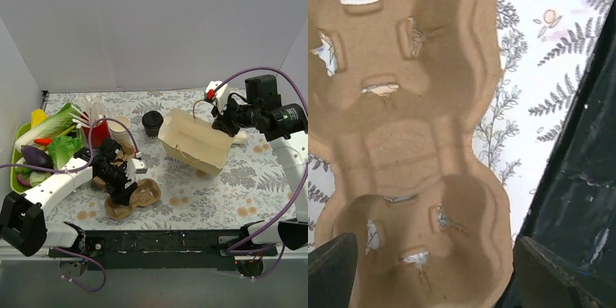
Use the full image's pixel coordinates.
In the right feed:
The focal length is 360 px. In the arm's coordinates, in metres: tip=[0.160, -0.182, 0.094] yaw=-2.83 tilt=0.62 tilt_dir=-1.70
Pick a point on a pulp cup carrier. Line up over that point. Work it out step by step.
Pulp cup carrier: pixel (401, 153)
Spot straight below the gripper: (399, 189)
Offset right in the image ≈ -0.007 m
Offset up in the image ≈ 0.032 m
Image right, in the arm's axes = (cos(yaw), sin(yaw)) = (cos(-2.83), sin(-2.83)) = (-0.952, -0.307)
Image up, in the arm's axes = (-sin(yaw), cos(yaw)) = (0.307, -0.952)
Move = offset right · image right + offset up · image up = -0.007 · (-0.952, -0.307) + 0.032 · (0.307, -0.952) = (0.016, -0.028) m
New position = tip + move = (0.160, -0.182) + (0.016, -0.028) = (0.176, -0.210) m
Distance to move = √(0.016² + (-0.028)²) = 0.032 m
Lined up already (within 0.02 m)? 0.032 ≥ 0.02, so no
